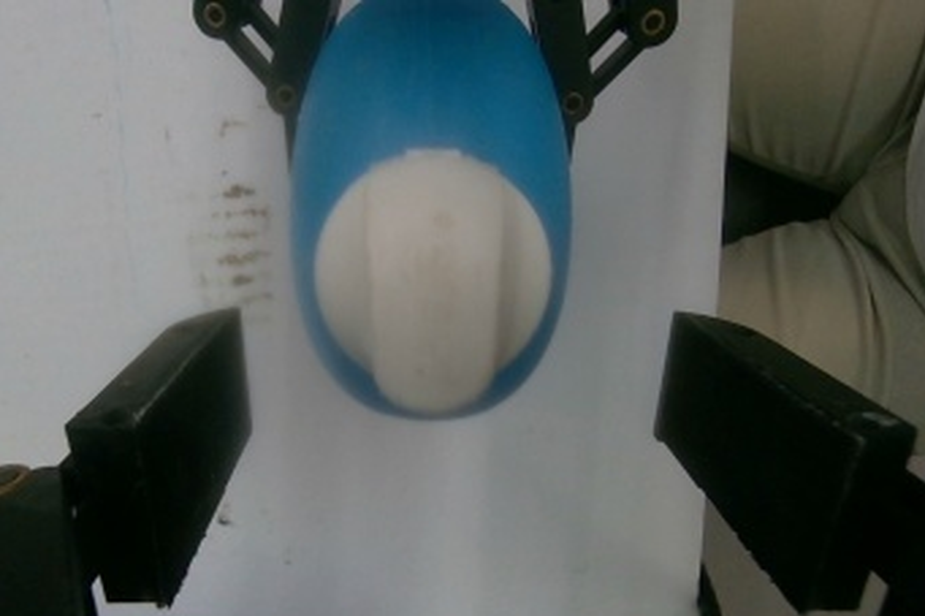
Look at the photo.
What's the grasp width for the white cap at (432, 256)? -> 3.3 centimetres
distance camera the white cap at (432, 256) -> 7.8 centimetres
